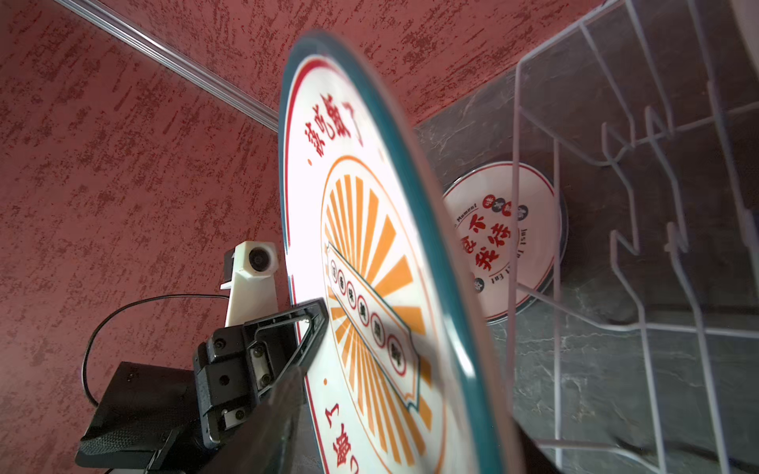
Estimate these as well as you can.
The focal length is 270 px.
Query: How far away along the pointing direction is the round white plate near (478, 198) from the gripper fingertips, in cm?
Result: Around 28.6 cm forward.
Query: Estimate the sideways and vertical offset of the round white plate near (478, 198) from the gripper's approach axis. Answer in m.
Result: The alignment correction needed for the round white plate near (478, 198) in the gripper frame is 0.148 m right and 0.042 m down.
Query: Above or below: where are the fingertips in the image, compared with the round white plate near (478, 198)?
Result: In the image, the fingertips are below the round white plate near (478, 198).
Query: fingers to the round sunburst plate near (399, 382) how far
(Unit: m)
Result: Approximately 0.011 m.
